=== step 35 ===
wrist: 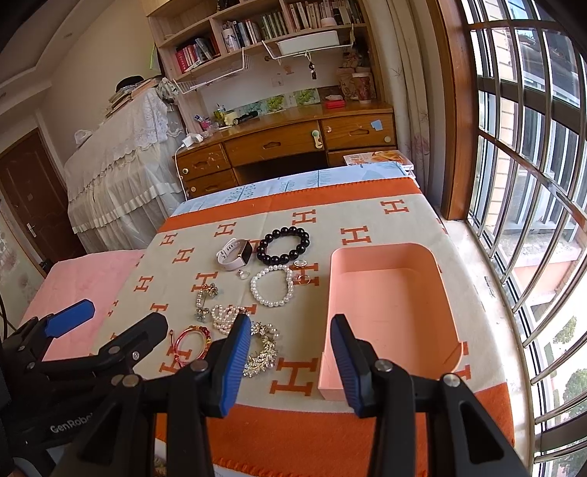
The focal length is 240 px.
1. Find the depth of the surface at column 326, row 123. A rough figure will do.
~981mm
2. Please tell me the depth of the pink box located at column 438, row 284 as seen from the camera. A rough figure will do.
~226mm
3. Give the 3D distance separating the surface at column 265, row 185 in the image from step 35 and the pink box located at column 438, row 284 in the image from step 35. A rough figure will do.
~507mm
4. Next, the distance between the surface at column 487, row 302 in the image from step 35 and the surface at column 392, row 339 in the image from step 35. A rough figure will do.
~588mm
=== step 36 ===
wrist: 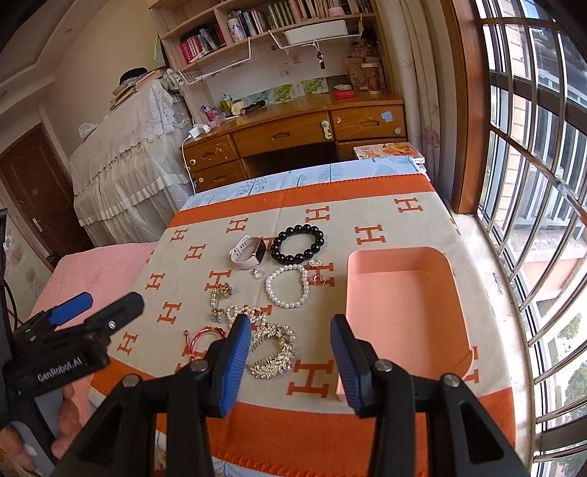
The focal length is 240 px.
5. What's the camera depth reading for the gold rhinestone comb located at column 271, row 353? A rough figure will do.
~266mm
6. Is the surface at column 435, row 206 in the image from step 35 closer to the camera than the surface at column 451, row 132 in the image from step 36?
no
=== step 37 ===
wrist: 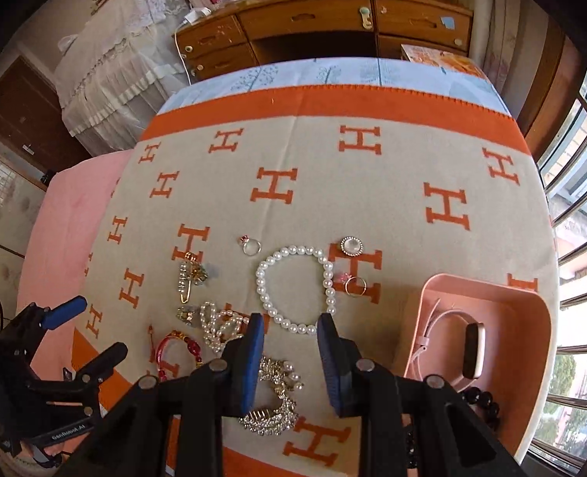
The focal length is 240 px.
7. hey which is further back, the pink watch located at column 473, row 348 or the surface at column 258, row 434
the surface at column 258, row 434
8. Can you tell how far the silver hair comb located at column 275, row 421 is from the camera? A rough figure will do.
~150mm
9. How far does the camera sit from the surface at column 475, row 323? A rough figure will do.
~129mm
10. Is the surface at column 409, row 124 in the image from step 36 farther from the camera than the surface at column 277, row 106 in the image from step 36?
no
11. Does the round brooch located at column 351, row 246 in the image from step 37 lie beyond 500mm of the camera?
no
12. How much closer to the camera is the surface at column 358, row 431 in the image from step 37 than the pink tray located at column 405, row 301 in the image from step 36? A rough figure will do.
130mm
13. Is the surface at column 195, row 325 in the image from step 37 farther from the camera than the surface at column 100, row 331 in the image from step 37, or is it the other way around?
the surface at column 100, row 331 in the image from step 37
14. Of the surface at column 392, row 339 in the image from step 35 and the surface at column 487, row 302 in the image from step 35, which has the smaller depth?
the surface at column 392, row 339 in the image from step 35
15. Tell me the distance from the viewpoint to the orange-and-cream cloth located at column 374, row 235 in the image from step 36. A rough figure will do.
~371mm
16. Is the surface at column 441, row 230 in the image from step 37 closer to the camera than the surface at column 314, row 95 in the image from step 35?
yes
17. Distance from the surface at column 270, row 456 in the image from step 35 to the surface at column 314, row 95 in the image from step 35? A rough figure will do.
~1668mm
